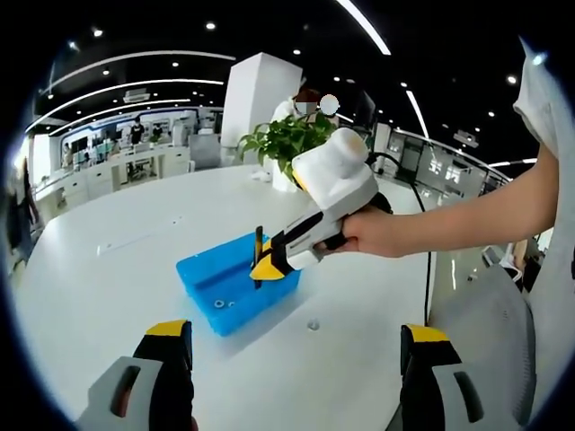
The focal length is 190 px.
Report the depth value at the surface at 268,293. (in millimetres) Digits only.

254

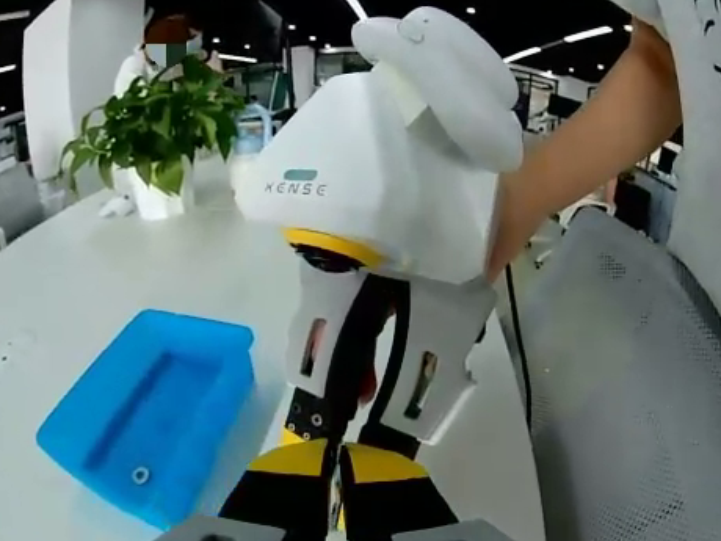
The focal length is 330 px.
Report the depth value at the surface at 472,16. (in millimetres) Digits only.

3402

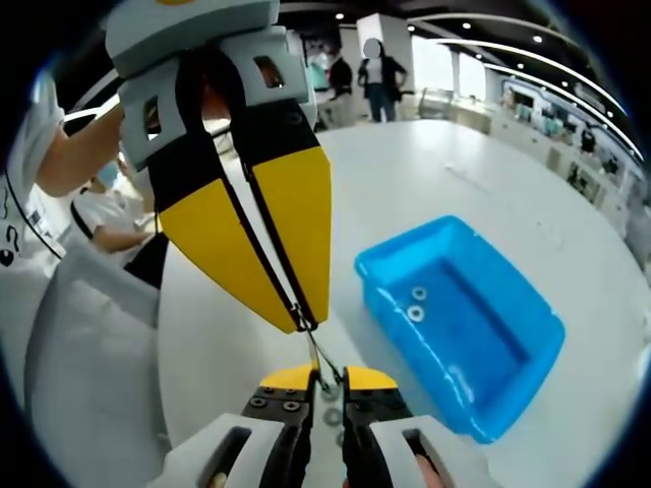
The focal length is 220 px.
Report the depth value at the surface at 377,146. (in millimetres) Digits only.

504

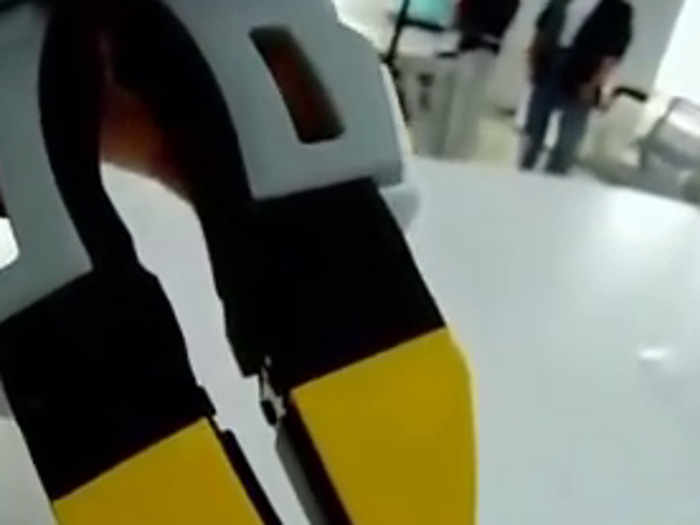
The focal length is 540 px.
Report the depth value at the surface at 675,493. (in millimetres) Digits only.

290

